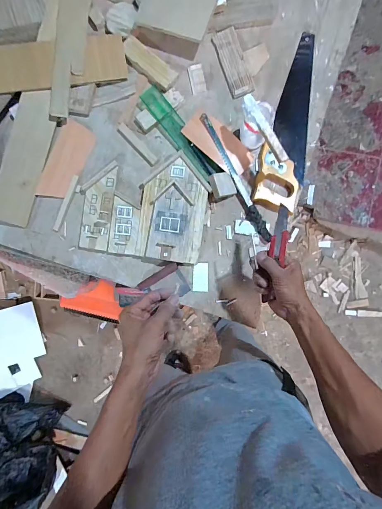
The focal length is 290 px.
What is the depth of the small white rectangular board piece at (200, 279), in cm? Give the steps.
Endpoints: (201, 262), (200, 292)
Actual span ≈ 6.7 cm
Span in the image = √((201 - 200)² + (292 - 262)²) = 30 px
Distance from the camera = focal length × actual span / span in the image = 290 × 6.7 / 30 = 64.8 cm
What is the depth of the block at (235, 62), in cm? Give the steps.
Endpoints: (221, 30), (244, 95)
Actual span ≈ 15.8 cm
Span in the image = √((244 - 221)² + (95 - 30)²) = 69 px
Distance from the camera = focal length × actual span / span in the image = 290 × 15.8 / 69 = 66.4 cm
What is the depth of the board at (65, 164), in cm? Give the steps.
Endpoints: (82, 124), (50, 197)
Actual span ≈ 18.6 cm
Span in the image = √((82 - 50)² + (197 - 124)²) = 80 px
Distance from the camera = focal length × actual span / span in the image = 290 × 18.6 / 80 = 67.4 cm
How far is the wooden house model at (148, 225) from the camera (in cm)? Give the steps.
Endpoints: (83, 206), (207, 206)
Actual span ≈ 27.7 cm
Span in the image = 207 - 83 = 124 px
Distance from the camera = focal length × actual span / span in the image = 290 × 27.7 / 124 = 64.8 cm
